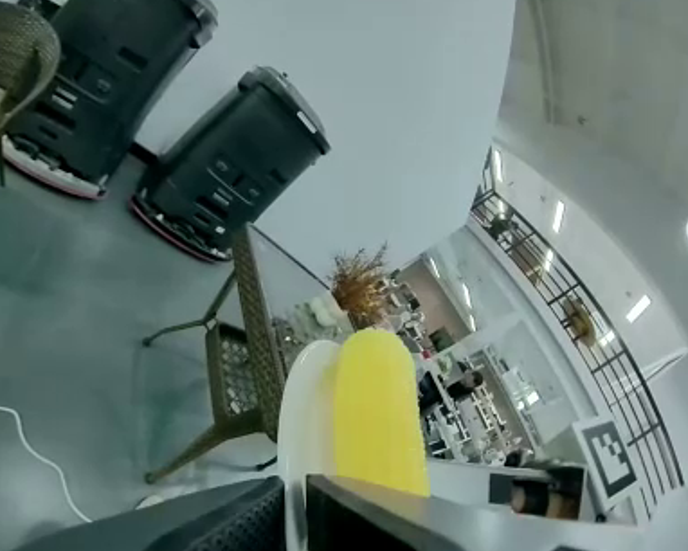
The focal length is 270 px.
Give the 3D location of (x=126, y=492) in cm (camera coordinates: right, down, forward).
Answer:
(-61.8, 60.3, 45.9)

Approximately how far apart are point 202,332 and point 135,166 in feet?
4.406

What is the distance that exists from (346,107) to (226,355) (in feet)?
6.772

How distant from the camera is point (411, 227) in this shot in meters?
3.379

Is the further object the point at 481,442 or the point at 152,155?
the point at 481,442

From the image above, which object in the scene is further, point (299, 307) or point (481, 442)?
point (481, 442)

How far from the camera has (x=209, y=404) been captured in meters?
0.966

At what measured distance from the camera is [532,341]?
4.170m

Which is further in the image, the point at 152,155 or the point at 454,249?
the point at 454,249

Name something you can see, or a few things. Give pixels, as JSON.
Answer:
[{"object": "plate", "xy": [299, 398]}]

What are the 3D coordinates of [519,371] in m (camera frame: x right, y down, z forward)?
(3.110, 1.490, 4.277)

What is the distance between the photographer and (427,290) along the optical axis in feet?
20.618

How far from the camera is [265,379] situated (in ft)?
1.524

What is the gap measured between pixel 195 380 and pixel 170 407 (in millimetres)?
193

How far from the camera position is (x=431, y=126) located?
2.478m

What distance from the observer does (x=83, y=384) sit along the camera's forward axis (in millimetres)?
562

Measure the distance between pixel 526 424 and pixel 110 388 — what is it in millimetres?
5667

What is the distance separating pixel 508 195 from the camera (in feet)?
19.169
